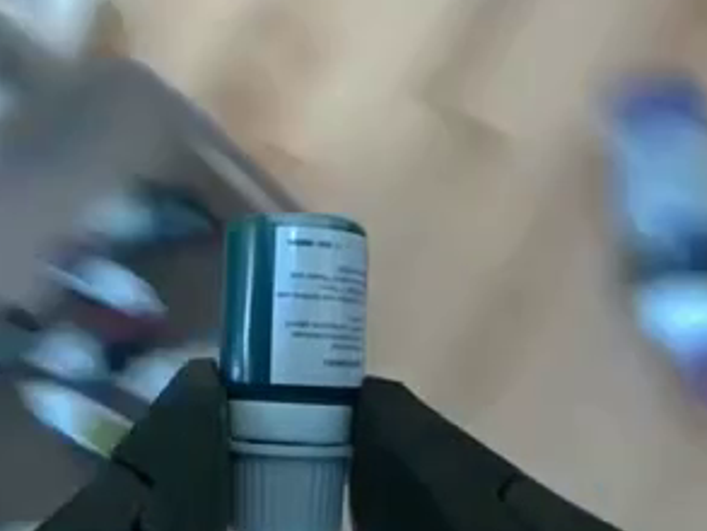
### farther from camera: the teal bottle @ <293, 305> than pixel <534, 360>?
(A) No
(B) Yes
A

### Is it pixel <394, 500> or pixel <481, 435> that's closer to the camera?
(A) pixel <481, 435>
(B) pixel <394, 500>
B

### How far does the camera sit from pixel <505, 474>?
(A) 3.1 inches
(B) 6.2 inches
A

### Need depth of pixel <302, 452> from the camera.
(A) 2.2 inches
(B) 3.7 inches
B

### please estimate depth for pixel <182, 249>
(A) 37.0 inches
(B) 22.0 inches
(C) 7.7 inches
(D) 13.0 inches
D

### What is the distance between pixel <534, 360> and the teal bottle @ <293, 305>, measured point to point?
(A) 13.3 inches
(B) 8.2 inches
B

